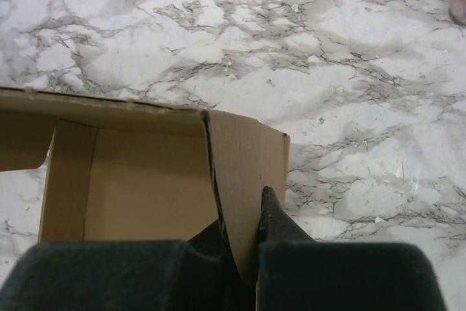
the box at (161, 168) left-right relation to gripper ... left
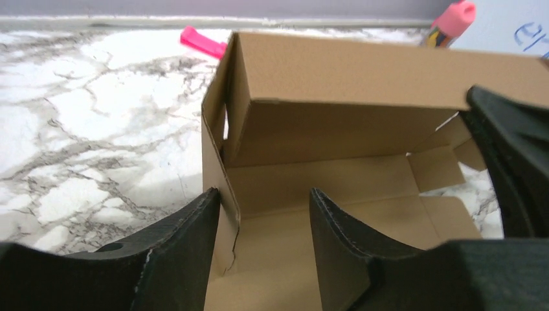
the box at (338, 105) left-right relation to gripper ... right
